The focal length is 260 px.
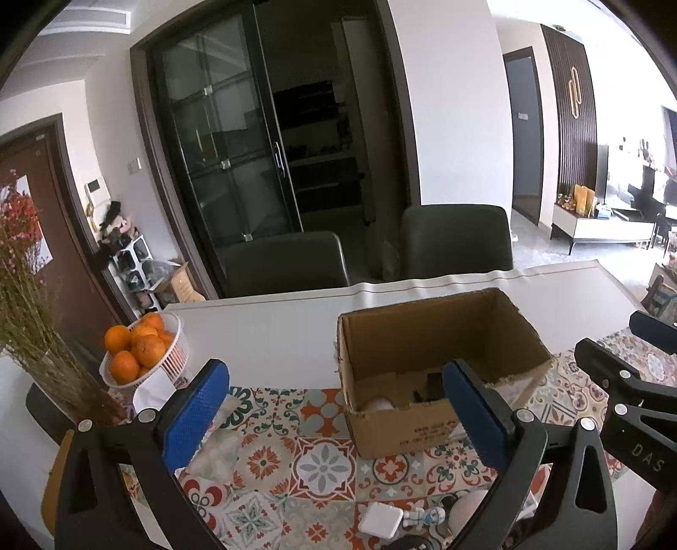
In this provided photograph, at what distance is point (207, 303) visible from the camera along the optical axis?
713 mm

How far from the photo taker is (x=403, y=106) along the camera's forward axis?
102.9 centimetres

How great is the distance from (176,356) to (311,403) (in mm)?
314

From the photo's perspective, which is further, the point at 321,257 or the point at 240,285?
the point at 240,285

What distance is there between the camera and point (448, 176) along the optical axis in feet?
4.008

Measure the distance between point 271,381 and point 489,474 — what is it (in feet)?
1.300

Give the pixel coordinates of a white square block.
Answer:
(381,521)

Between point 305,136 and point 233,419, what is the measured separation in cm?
321.7

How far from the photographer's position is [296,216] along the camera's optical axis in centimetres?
153.0

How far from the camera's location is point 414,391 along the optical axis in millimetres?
372

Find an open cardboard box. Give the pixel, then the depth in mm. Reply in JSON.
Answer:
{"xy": [416, 345], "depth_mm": 369}

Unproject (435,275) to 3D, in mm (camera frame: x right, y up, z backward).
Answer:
(316, 38, -780)

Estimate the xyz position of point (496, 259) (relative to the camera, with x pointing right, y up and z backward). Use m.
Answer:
(0.517, 0.092, -0.722)

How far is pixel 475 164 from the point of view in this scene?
1.163 meters

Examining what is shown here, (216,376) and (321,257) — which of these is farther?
(321,257)

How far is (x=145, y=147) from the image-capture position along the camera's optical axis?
1.157 metres

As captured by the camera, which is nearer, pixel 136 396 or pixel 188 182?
pixel 136 396

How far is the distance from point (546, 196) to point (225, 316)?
3.081m

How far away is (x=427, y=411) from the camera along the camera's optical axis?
8.42 inches
